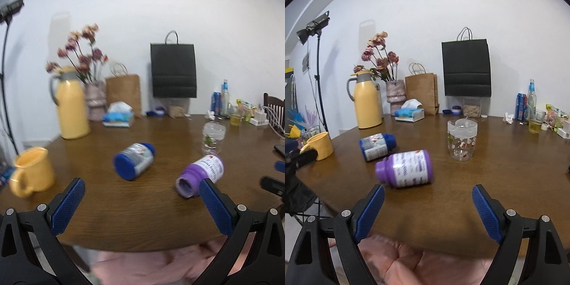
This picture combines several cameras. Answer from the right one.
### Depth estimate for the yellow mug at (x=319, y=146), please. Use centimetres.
I'd say 35.0 cm.

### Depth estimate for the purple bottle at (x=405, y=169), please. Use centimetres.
I'd say 22.7 cm.

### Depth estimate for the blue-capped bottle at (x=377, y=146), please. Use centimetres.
I'd say 33.0 cm.

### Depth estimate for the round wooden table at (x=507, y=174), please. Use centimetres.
I'd say 26.0 cm.

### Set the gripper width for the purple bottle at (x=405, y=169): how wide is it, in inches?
Something like 2.5 in.

